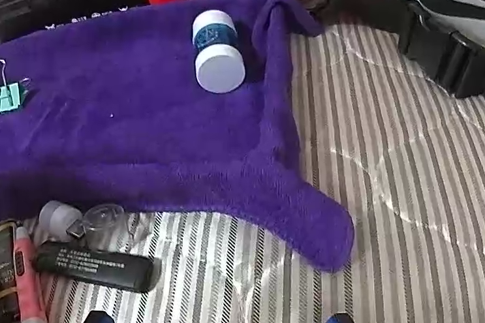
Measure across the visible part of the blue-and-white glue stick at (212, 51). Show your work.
Physical span ~ 2.9 cm
Opposite edges: (197, 54), (237, 48)
Span in the image = sqrt((237 - 197)**2 + (54 - 48)**2) = 40 px
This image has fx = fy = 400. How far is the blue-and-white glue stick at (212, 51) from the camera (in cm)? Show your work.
Depth = focal length * physical span / span in the image = 400 * 2.9 / 40 = 29.0 cm
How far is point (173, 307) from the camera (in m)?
0.213
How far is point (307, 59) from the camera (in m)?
0.306
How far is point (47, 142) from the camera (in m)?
0.307
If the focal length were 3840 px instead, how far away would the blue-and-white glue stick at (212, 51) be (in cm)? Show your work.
Depth = focal length * physical span / span in the image = 3840 * 2.9 / 40 = 278.4 cm
